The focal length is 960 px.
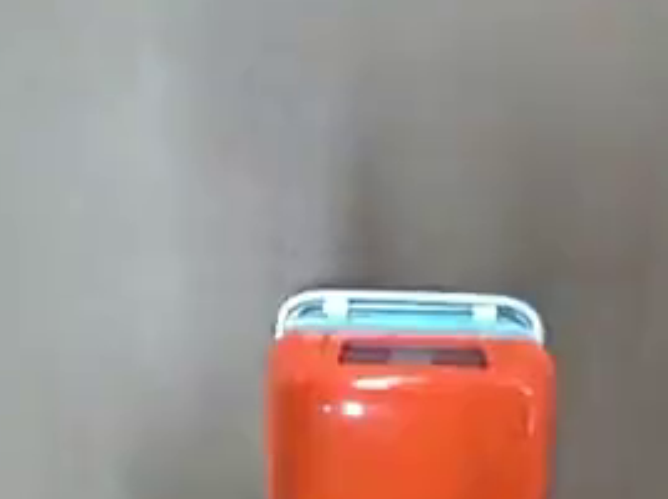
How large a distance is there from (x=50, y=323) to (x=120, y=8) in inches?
2.43

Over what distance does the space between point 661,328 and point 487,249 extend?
39 mm

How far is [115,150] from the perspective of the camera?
19.2 centimetres

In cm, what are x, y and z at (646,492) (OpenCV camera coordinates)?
(6.4, 5.0, 19.0)

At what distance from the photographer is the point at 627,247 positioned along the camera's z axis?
18.7 centimetres

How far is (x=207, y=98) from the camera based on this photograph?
0.190m

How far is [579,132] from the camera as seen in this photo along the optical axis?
186 millimetres

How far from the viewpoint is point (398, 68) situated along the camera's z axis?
0.615ft

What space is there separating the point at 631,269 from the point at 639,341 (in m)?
0.015

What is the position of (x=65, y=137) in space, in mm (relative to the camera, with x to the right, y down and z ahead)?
(-50, -21, 192)

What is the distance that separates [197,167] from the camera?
0.626 feet

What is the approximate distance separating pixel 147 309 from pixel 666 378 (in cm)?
10.4

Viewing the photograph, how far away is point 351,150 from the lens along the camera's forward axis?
18.9cm

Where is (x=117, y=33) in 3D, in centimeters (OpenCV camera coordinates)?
(-4.0, -4.0, 19.0)

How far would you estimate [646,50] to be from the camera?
18.5cm

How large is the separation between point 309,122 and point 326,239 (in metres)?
0.023

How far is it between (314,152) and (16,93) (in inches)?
2.23

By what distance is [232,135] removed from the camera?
190 mm
